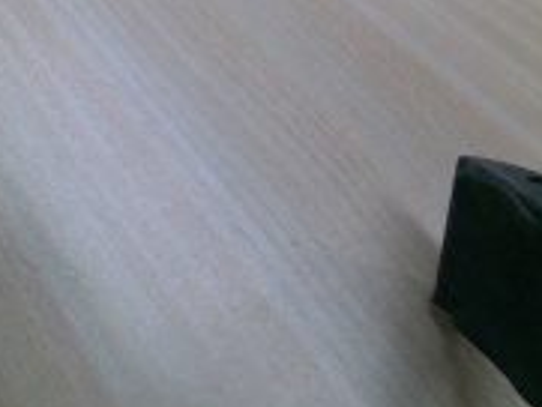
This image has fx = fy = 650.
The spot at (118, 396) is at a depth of 10 centimeters.
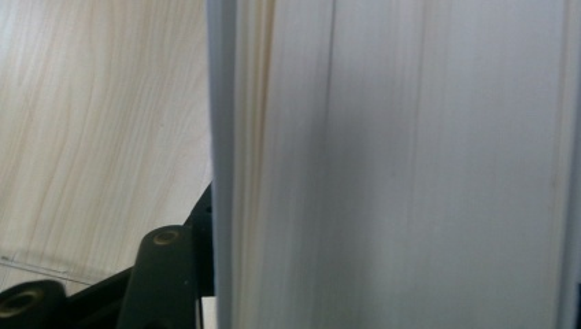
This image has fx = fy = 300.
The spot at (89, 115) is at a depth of 28 centimeters.
